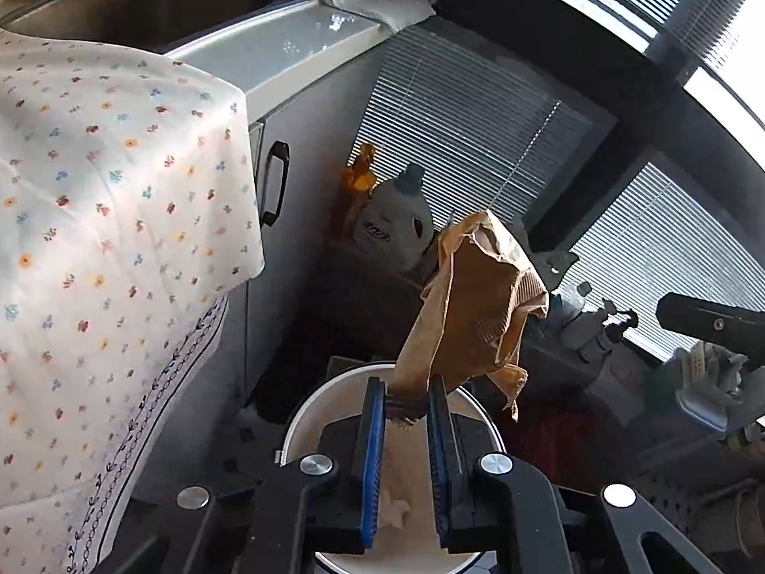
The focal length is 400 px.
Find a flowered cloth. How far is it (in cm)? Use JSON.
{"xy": [70, 191], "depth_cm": 14.7}
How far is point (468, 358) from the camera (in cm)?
12.9
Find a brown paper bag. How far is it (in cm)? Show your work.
Pixel: (485, 289)
Edge pixels: (455, 388), (504, 226)
Size in pixels = √((504 − 455)² + (388 − 226)²) = 169 px
True size ≈ 5.6 cm
Depth = focal length × true size ÷ size in pixels = 400 × 5.6 ÷ 169 = 13.3 cm
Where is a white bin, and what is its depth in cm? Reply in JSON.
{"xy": [408, 557], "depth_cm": 39.2}
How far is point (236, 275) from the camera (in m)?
0.329
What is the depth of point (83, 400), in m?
0.177
